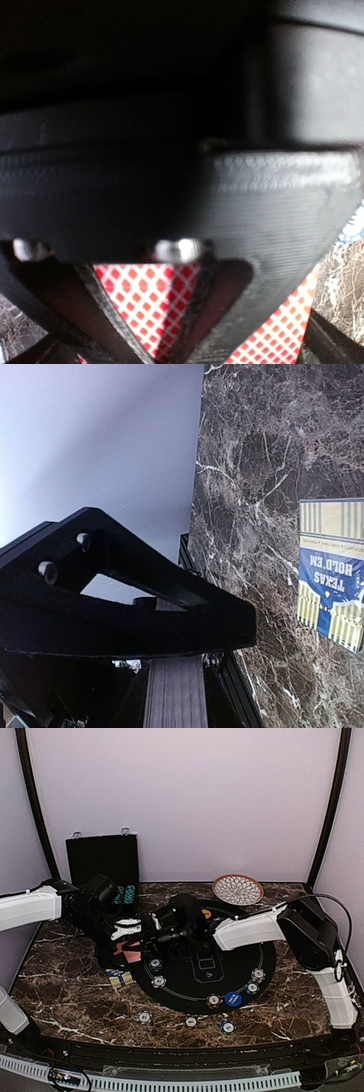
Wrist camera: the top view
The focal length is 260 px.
Report fingertip-to-red-backed cards at (150, 304) range. Measure in inches. Number only. 1.4
